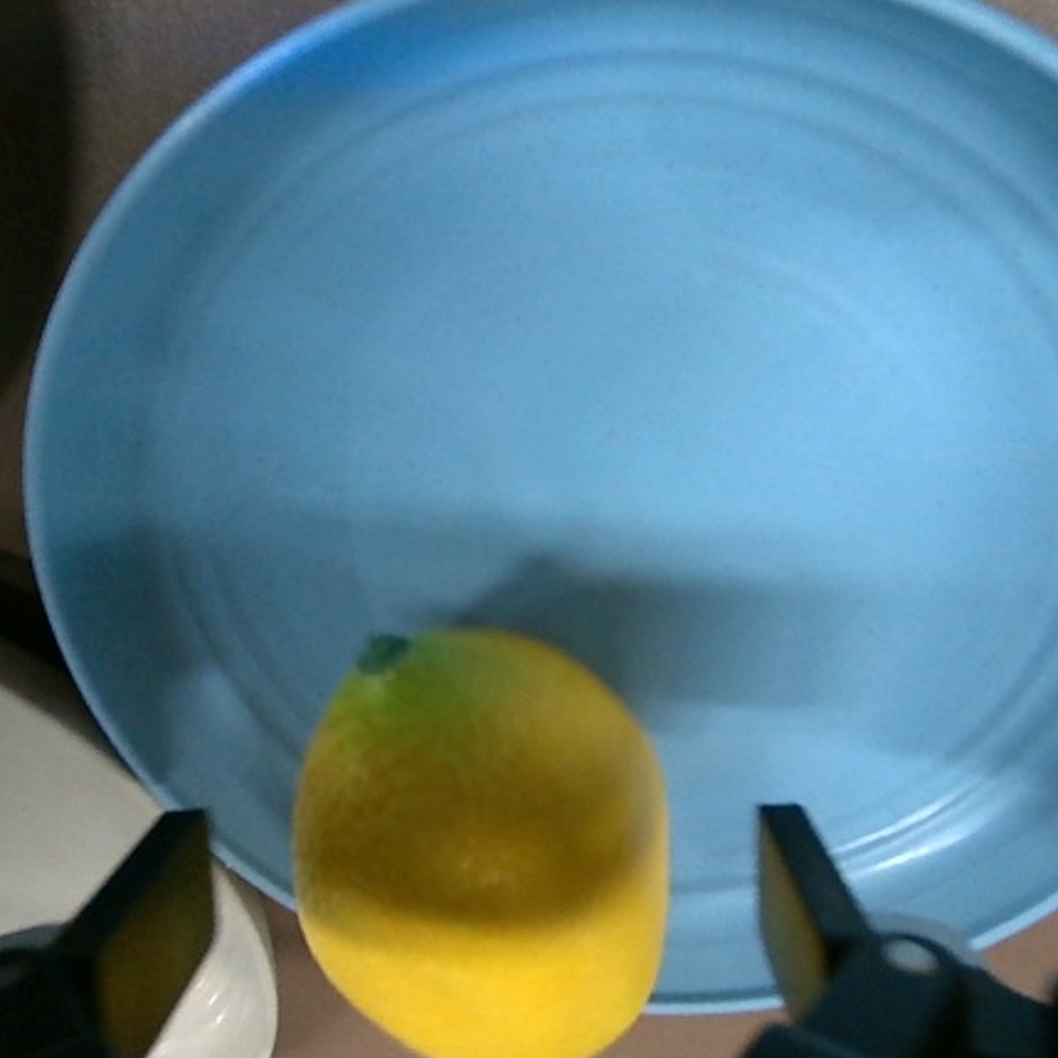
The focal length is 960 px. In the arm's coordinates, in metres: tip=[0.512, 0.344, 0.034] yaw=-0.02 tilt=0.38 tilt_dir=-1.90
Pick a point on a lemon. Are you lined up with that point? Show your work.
Lemon: at (482, 844)
Spot straight below the gripper: (488, 822)
Gap right in the image ≈ 0.003 m
Gap up in the image ≈ 0.013 m, ignoring height (the point only appears below the landing spot because of the viewpoint)
Image right, in the arm's axes = (cos(yaw), sin(yaw)) = (cos(-0.02), sin(-0.02)) = (1.000, -0.020)
Image up, in the arm's axes = (-sin(yaw), cos(yaw)) = (0.020, 1.000)
Move = gap right · image right + gap up · image up = 0.003 · (1.000, -0.020) + 0.013 · (0.020, 1.000) = (0.003, 0.013) m
New position = tip + move = (0.512, 0.344) + (0.003, 0.013) = (0.515, 0.357) m
Length of the move = √(0.003² + 0.013²) = 0.013 m
Lined up (within 0.02 m)? 0.013 < 0.02, so yes
